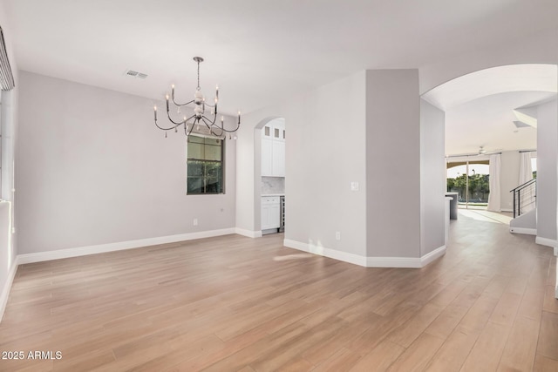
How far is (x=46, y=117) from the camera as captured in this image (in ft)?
13.5

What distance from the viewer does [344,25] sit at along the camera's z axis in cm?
275

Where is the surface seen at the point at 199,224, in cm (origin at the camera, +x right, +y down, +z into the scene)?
(-168, 81, 580)

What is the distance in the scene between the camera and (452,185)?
13.1m

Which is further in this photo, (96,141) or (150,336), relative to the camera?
(96,141)

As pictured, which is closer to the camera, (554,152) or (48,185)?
(48,185)

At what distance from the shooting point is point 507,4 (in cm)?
239

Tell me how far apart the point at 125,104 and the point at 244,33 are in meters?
3.04

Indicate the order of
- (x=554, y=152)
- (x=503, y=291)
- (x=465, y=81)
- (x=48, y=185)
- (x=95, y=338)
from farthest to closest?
(x=554, y=152) > (x=48, y=185) > (x=465, y=81) > (x=503, y=291) > (x=95, y=338)

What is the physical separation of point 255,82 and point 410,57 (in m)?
2.17

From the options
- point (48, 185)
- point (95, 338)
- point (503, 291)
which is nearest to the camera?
point (95, 338)

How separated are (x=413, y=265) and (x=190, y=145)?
15.2 feet

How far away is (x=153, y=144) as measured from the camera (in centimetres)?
516

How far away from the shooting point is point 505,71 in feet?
10.4

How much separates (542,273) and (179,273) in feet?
15.1

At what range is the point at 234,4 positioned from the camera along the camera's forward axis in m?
2.44

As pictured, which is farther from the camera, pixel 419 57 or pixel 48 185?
pixel 48 185

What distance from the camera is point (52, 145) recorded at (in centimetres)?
416

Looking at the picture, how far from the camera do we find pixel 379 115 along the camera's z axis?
3.79m

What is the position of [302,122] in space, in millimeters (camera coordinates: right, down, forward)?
(401, -1103, 4762)

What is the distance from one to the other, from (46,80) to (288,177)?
402 cm

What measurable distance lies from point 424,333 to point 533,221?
20.5 feet

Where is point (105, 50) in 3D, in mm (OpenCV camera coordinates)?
(-2074, -1619, 3291)
